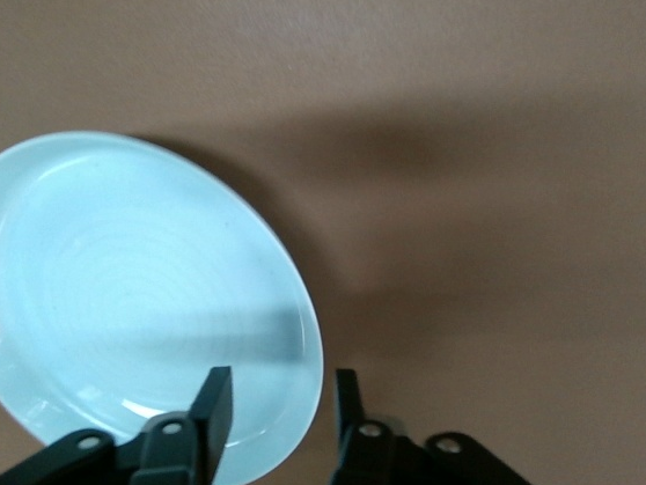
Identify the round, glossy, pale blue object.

It is a plate.

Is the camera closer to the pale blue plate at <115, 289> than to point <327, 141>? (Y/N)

N.

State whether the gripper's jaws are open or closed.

Open

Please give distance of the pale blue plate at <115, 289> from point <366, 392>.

About 13.5 cm.

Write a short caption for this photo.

Gripper reaching a plate's edge

